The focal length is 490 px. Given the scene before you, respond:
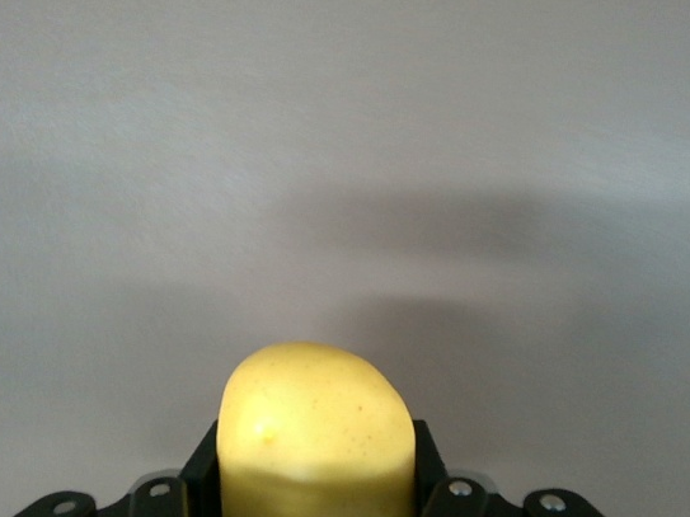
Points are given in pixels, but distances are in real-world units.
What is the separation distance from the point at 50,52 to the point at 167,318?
0.435 ft

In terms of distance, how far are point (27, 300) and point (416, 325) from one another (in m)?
0.193

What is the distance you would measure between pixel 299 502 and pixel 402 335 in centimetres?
13.2

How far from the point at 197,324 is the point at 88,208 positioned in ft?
0.248

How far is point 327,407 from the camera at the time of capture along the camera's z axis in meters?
0.127

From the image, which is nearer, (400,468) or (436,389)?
(400,468)

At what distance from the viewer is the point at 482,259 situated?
0.779ft

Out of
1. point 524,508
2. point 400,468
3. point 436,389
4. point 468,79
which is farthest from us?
point 436,389

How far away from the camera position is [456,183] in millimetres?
233

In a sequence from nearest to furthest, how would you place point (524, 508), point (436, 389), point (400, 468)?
1. point (524, 508)
2. point (400, 468)
3. point (436, 389)

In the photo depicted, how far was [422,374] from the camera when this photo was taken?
0.246 m

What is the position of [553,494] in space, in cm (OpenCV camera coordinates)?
(4.6, 5.2, 10.6)

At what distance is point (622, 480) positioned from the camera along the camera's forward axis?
0.251 metres

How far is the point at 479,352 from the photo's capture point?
9.59 inches

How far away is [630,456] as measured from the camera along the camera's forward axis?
0.249 meters

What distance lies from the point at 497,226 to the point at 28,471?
0.274m

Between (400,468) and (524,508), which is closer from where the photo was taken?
(524,508)

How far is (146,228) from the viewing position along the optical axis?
0.782 feet

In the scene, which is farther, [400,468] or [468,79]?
[468,79]

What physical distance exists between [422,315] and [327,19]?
144 mm

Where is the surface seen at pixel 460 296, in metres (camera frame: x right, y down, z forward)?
(0.057, 0.019, 0.240)

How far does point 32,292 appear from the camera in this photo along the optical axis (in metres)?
0.244

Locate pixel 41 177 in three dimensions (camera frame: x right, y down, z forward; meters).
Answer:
(-0.144, -0.039, 0.236)
